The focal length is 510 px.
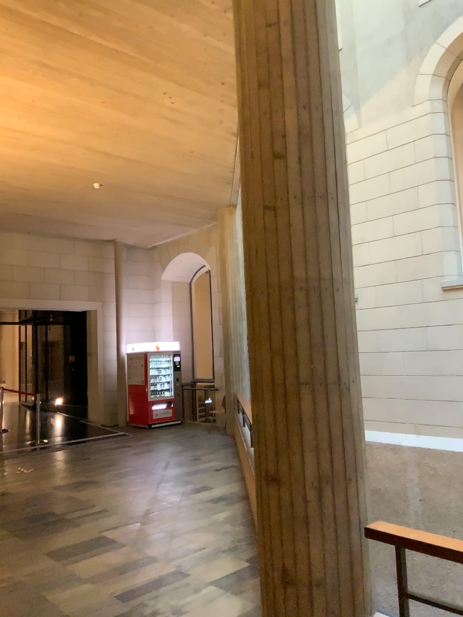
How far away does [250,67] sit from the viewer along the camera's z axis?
256 cm

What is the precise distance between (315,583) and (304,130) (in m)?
2.03

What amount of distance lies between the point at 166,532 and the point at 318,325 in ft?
10.8

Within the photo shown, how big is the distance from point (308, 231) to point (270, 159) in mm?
401

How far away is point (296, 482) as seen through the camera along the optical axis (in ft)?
7.43

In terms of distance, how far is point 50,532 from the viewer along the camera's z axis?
4832 mm

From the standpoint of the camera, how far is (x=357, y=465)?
7.56 ft

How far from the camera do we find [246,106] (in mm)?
2580

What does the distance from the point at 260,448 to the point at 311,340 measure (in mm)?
571

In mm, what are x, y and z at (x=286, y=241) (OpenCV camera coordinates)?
(261, -281, 2369)

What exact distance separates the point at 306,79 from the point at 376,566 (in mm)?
2374

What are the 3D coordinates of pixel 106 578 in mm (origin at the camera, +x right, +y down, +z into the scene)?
(-948, 2109, 3908)

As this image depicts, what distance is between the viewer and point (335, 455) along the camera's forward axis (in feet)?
7.49

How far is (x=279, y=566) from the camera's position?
229 cm

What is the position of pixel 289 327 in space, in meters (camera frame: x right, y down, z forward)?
(0.27, 0.12, 2.34)

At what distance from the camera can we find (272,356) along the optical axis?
2.39 m

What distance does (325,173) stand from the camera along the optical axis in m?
2.41
